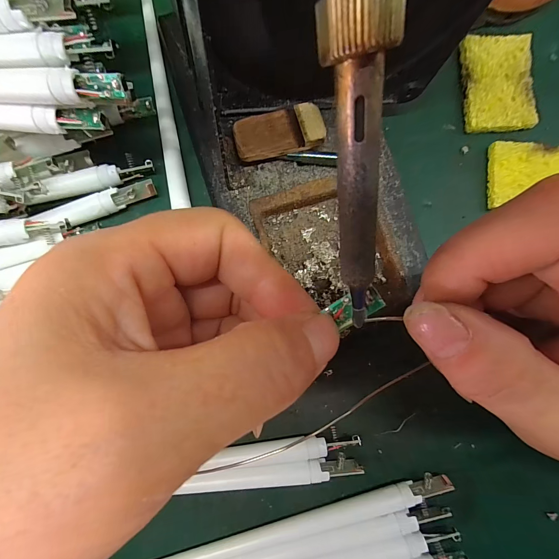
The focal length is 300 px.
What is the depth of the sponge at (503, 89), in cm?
17.6
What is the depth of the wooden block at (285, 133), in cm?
15.8
